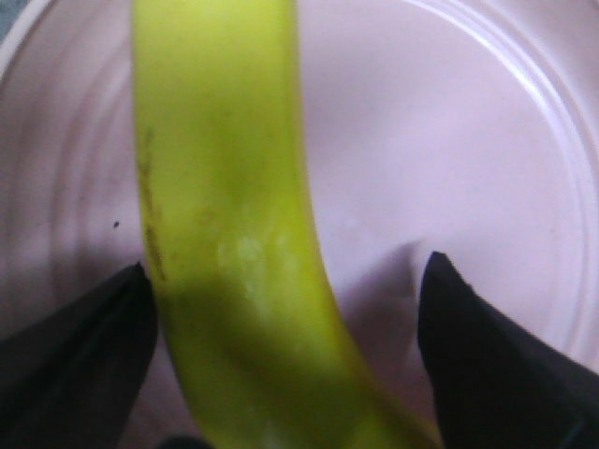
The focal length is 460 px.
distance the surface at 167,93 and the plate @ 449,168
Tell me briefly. Approximately 0.09m.
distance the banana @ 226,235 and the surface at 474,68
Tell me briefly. Approximately 0.10m.
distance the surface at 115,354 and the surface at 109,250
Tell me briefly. Approximately 0.04m.
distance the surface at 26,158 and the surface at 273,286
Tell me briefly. Approximately 0.07m.
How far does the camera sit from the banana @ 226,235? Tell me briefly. Close to 0.09m.
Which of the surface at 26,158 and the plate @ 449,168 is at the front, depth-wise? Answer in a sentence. The surface at 26,158 is closest.
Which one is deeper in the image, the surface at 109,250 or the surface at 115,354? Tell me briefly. The surface at 109,250, I'd say.
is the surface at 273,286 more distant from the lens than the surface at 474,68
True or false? False
